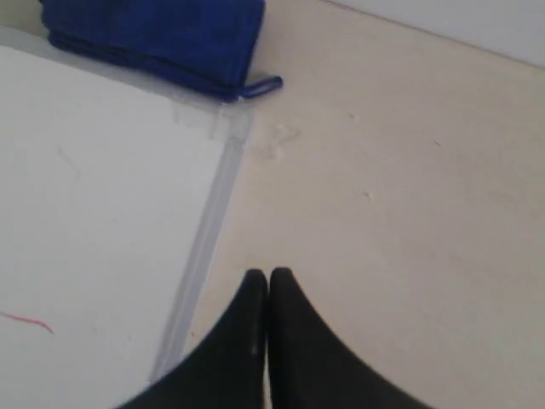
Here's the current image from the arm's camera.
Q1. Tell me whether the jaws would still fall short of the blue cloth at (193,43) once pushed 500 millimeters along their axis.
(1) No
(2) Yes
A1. (1)

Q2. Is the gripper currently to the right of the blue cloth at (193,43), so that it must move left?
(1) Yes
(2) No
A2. (1)

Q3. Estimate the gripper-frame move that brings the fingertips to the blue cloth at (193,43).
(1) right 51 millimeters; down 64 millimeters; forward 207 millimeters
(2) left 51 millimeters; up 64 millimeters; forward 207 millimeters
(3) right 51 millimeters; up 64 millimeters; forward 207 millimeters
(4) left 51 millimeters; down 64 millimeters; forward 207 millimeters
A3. (2)

